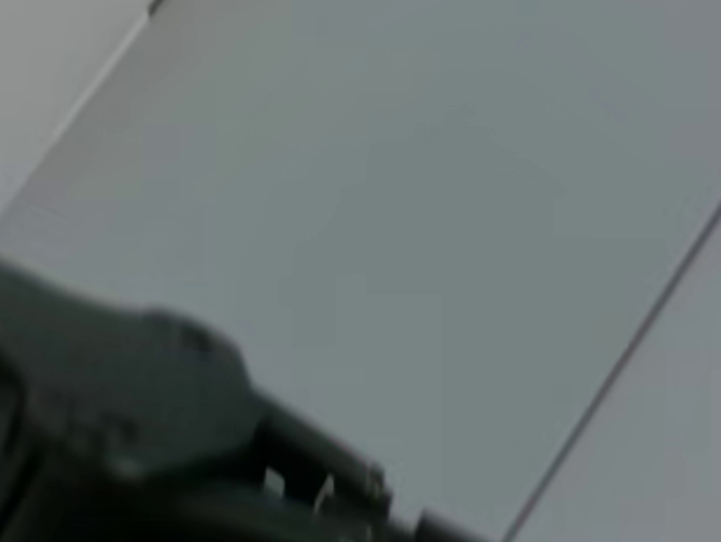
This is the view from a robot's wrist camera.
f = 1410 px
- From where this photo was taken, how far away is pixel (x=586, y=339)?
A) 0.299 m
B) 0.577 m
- B
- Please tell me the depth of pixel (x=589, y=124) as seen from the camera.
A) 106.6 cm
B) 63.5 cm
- B
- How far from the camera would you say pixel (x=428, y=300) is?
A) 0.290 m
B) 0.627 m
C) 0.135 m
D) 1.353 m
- B
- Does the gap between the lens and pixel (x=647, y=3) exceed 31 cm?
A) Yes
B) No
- A
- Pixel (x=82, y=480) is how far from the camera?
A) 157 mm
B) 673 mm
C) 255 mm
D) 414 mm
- A
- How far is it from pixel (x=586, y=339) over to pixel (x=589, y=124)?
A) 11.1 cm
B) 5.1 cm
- A
